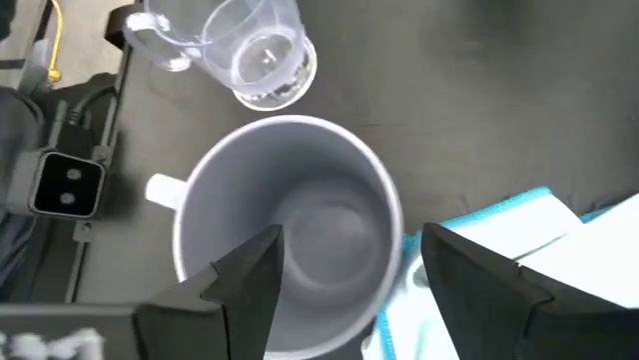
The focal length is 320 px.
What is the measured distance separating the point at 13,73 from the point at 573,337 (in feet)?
3.37

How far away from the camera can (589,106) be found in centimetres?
17.4

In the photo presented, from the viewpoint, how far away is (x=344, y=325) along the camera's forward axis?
112mm

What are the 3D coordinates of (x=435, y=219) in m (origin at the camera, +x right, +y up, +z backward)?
(0.065, -0.022, -0.184)

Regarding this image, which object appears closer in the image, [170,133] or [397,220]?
[397,220]

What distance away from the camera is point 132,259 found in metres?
0.23

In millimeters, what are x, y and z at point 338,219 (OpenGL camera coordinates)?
(10, -23, -199)

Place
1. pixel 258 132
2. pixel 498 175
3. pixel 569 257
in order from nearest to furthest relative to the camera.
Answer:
1. pixel 258 132
2. pixel 569 257
3. pixel 498 175

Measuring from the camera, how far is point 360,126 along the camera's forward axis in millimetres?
208

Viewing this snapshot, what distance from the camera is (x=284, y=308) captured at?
162mm

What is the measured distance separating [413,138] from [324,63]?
8.2 centimetres

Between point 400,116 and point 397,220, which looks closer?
point 397,220

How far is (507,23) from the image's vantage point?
0.641 feet

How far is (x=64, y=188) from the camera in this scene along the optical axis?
8.82 inches

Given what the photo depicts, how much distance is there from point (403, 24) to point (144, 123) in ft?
0.69

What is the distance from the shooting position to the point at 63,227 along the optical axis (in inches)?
10.23

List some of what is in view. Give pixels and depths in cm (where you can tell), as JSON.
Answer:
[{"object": "light blue cloth", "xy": [521, 225], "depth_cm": 15.6}, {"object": "clear glass cup", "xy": [245, 50]}]

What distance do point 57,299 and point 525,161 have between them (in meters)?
0.34
